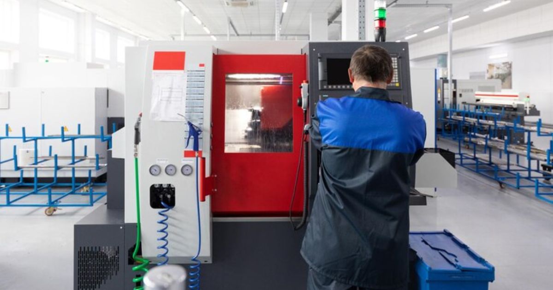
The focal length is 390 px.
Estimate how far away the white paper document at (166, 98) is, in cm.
192.6
